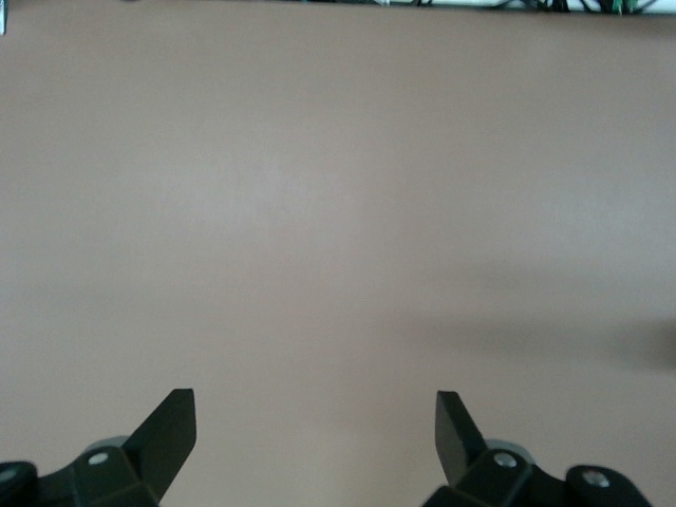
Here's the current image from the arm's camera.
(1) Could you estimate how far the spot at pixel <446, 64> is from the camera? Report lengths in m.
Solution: 0.607
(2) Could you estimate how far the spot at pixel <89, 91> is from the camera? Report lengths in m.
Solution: 0.660
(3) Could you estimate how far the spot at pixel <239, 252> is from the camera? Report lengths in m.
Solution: 0.658
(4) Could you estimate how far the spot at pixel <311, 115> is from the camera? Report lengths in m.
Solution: 0.632
